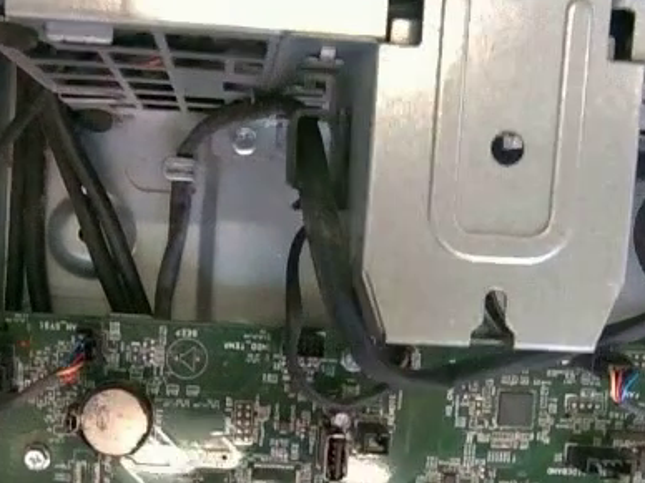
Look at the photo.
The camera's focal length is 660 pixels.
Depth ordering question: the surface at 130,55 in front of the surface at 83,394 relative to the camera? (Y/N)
Y
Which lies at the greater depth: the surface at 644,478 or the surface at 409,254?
the surface at 644,478
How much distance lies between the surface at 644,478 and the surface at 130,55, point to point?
8.0 in
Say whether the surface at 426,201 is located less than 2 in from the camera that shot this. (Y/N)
N
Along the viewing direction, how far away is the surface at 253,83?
6.3 in
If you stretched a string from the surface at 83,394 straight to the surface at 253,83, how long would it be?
4.2 in
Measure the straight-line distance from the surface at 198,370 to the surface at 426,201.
4.2 in
